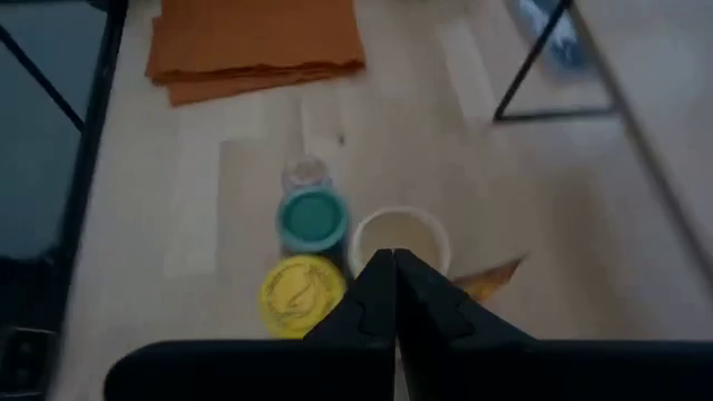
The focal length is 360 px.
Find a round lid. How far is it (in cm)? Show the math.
Position in the image: (303, 289)
Endpoints: (266, 325), (329, 263)
Apparent span = √((329 − 266)² + (325 − 263)²) = 88 px
Real span ≈ 4.8 cm
Depth = focal length × real span / apparent span = 360 × 4.8 / 88 = 19.6 cm
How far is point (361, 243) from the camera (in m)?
0.213
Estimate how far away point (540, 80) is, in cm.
42.2
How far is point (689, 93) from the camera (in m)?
0.223
